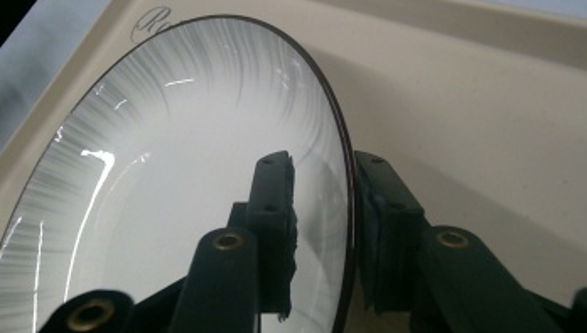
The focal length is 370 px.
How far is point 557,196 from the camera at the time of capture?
97mm

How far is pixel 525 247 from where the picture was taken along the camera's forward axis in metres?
0.097

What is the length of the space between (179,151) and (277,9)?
0.277ft

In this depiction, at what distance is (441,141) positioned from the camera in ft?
0.385

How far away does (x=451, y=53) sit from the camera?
0.126m

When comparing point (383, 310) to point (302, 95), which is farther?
point (302, 95)

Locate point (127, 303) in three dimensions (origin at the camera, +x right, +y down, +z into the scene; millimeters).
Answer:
(-26, 22, 58)

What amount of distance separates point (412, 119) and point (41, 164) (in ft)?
0.571

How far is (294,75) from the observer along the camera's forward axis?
0.118 m

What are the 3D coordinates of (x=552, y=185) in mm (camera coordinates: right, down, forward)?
(69, 5, 99)

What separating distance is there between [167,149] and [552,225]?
0.154 metres

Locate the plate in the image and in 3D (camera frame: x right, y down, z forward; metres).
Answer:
[184,176], at (-0.050, 0.005, 0.166)

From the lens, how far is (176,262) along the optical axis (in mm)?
147

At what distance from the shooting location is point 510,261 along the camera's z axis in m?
0.098

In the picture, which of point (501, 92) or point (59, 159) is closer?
point (501, 92)

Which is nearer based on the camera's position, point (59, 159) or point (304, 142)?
point (304, 142)

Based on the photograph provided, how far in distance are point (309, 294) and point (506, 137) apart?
7.3 centimetres

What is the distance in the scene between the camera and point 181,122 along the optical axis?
17.8cm
